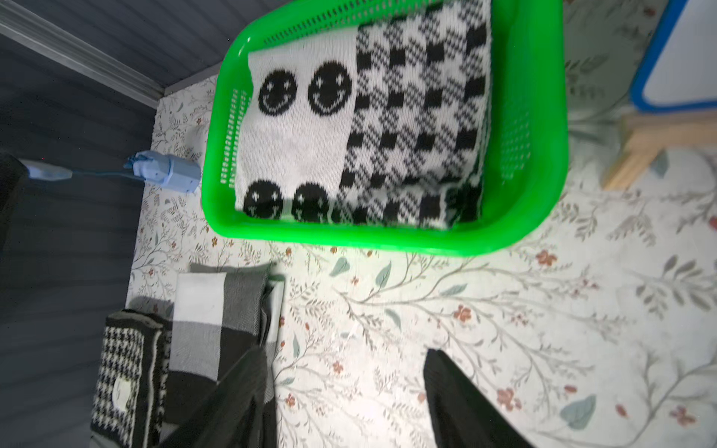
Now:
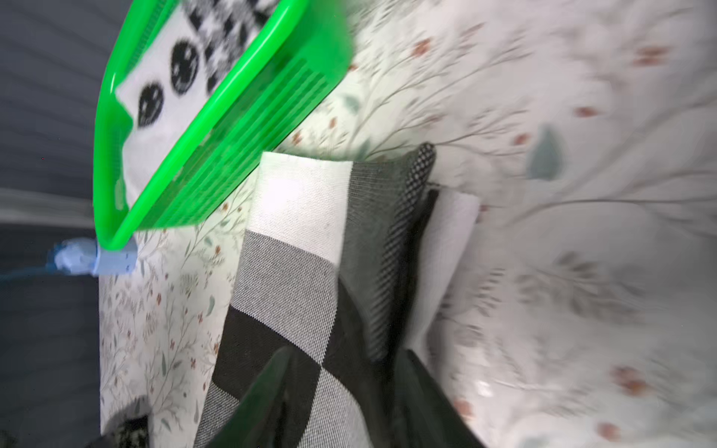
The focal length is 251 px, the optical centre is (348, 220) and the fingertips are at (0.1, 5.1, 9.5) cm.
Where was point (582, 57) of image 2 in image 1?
[647, 381]
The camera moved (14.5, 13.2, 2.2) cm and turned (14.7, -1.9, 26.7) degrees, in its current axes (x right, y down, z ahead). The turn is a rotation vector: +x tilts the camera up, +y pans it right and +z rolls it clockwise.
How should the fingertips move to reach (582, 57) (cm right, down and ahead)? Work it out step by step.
Match in image 1: (647, 381)
Lens distortion: small, but non-square pixels can throw off triangulation
Depth by eye ≈ 14.9 cm
Right of the camera ≈ 13.9 cm
Down from the camera ≈ -9.0 cm
From the fingertips = (right, down, depth) − fingertips = (13.9, -9.0, 14.9) − (0.1, 5.1, 9.5) = (13.8, -14.1, 5.4) cm
Between the fingers? no
